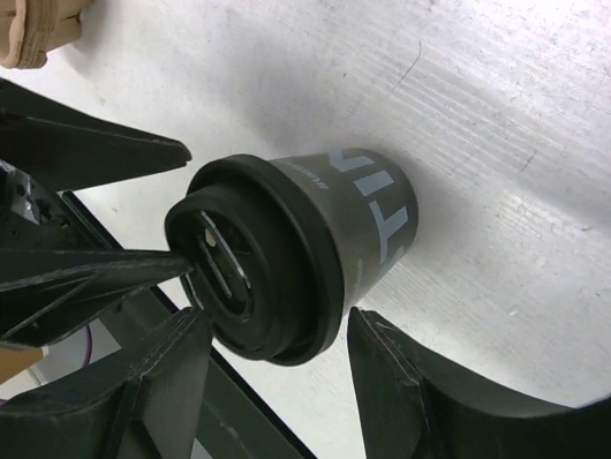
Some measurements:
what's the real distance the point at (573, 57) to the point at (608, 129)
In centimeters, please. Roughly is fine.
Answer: 3 cm
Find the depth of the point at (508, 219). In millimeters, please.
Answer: 210 mm
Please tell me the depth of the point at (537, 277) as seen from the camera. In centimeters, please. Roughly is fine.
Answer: 21 cm
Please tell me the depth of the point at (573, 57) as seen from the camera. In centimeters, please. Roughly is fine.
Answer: 18 cm
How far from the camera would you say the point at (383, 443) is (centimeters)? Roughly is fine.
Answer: 11 cm
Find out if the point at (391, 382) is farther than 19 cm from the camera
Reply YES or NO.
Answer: NO
